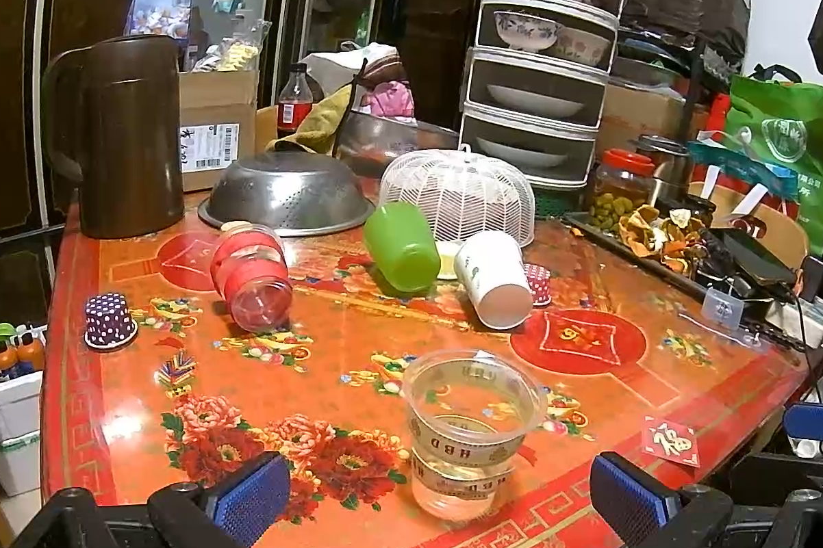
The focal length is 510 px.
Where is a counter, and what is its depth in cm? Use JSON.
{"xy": [97, 404], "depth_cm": 30.9}
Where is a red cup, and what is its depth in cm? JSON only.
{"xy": [252, 284], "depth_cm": 38.8}
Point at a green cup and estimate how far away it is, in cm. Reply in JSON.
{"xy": [402, 247], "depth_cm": 48.8}
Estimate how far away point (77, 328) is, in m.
0.383
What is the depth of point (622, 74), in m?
1.072
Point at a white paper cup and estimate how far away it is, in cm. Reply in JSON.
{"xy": [494, 281], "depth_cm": 45.2}
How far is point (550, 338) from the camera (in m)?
0.488
